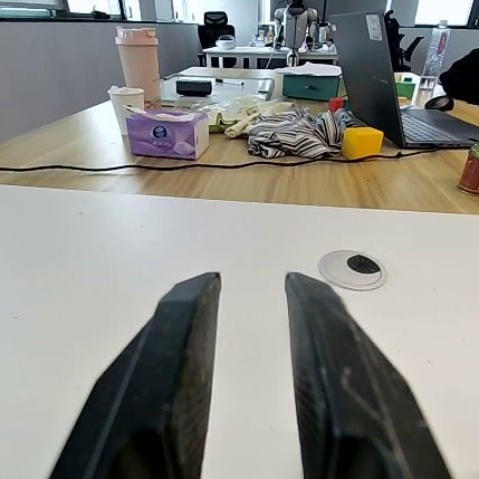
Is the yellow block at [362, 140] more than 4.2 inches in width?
No
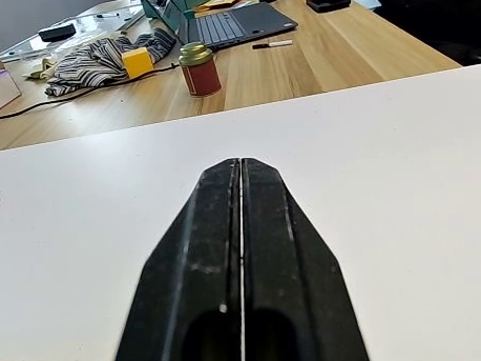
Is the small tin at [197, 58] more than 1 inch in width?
Yes
